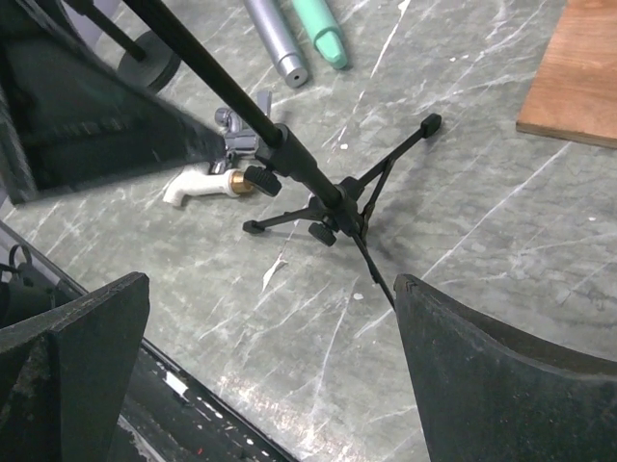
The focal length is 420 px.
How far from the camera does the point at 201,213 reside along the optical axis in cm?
44.2

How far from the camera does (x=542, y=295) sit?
0.291m

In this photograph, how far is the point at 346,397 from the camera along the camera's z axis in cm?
32.0

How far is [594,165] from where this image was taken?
0.996ft

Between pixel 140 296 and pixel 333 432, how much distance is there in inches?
9.15

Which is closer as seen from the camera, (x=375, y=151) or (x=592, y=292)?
(x=592, y=292)

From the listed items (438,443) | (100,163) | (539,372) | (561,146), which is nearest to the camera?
(539,372)

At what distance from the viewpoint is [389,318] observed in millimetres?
327

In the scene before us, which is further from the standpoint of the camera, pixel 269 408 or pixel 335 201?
pixel 269 408

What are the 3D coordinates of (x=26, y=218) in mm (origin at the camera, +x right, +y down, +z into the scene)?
(-411, -17, 582)

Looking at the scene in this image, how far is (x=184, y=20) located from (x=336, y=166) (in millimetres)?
358

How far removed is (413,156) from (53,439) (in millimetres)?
330

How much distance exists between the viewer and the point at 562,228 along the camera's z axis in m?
0.299

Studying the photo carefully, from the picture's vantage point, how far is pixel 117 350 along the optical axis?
0.119 metres

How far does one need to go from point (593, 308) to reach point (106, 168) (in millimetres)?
297

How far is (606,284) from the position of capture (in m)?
0.278

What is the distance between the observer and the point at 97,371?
4.21 inches

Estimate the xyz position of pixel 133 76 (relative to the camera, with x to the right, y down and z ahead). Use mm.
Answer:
(-238, -210, 553)

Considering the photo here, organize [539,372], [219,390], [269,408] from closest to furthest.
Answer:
[539,372]
[269,408]
[219,390]

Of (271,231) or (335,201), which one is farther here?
(271,231)

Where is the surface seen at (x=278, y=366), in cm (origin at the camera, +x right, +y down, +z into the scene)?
(-2.6, 11.4, 35.1)

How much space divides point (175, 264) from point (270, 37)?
26.3 centimetres

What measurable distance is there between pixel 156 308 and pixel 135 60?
1.160 ft
